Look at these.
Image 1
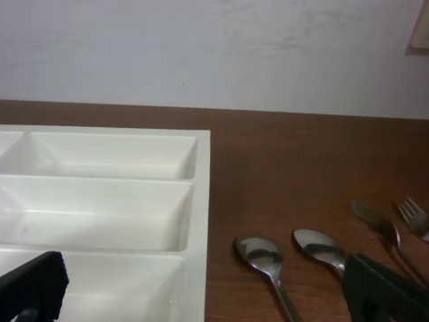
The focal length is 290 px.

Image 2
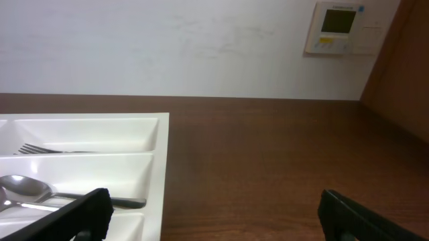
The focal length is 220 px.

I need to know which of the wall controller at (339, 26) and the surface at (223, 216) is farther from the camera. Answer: Comparing how far the wall controller at (339, 26) and the surface at (223, 216) are from the camera, the farther is the wall controller at (339, 26).
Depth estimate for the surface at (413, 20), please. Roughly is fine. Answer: The surface at (413, 20) appears at a camera distance of 54 cm.
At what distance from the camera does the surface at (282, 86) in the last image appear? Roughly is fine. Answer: The distance between the camera and the surface at (282, 86) in the last image comes out to 64 cm.
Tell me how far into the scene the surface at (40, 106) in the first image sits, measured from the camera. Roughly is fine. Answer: The distance from the camera to the surface at (40, 106) in the first image is 59 cm.
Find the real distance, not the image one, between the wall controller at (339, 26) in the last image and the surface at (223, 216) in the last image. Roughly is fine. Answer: The direct distance between the wall controller at (339, 26) in the last image and the surface at (223, 216) in the last image works out to 55 cm.
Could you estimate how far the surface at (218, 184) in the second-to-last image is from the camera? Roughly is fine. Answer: The surface at (218, 184) in the second-to-last image is at a depth of 40 cm.
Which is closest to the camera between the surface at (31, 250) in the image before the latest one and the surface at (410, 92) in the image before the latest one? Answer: Between the surface at (31, 250) in the image before the latest one and the surface at (410, 92) in the image before the latest one, the one more in the foreground is the surface at (31, 250) in the image before the latest one.
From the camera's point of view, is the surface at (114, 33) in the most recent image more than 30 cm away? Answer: yes
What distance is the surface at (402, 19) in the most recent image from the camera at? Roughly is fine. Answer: The surface at (402, 19) in the most recent image appears at a camera distance of 55 cm.
